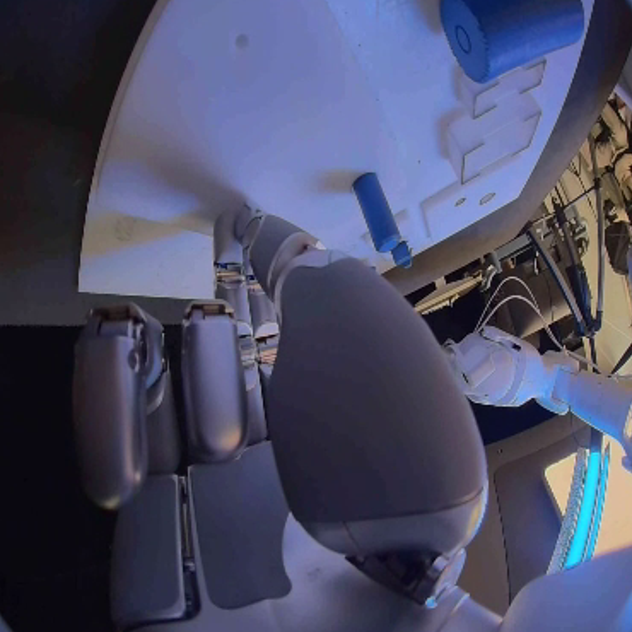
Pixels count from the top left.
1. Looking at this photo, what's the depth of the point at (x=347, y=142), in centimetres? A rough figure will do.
roughly 11 cm
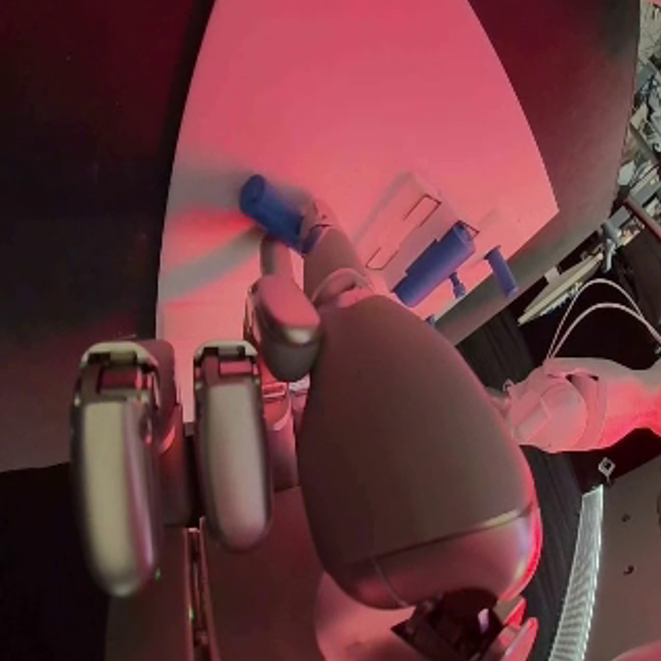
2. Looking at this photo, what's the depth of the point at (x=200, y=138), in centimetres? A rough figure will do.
roughly 8 cm
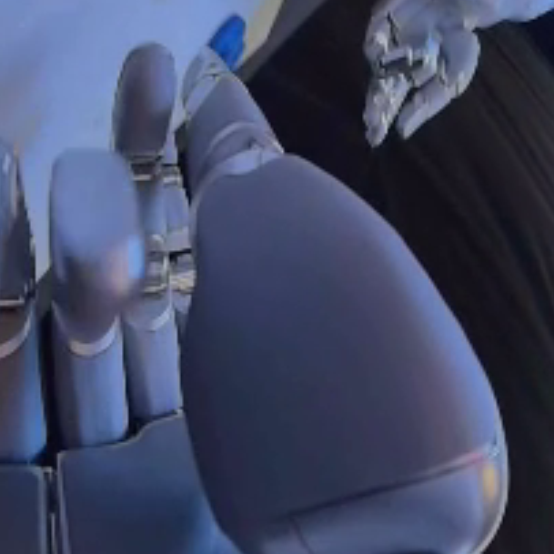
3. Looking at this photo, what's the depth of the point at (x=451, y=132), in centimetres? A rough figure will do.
roughly 120 cm
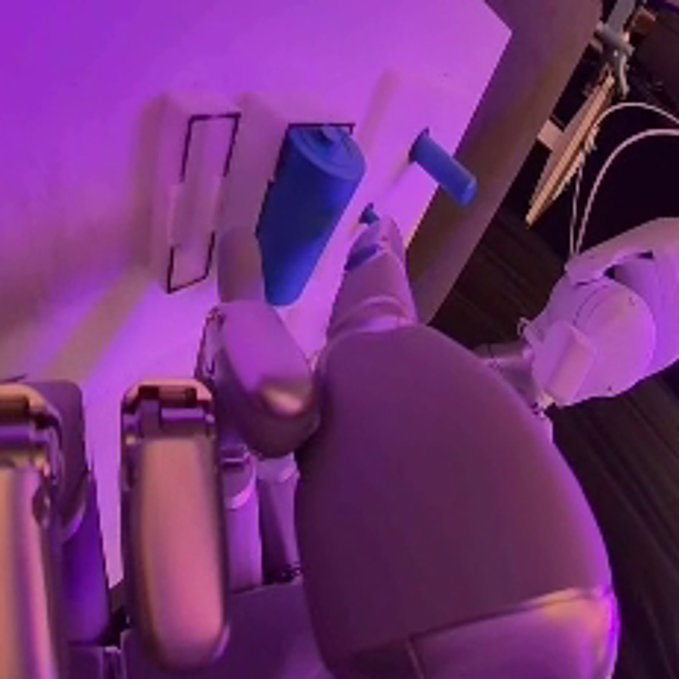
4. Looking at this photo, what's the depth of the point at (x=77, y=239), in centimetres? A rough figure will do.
roughly 10 cm
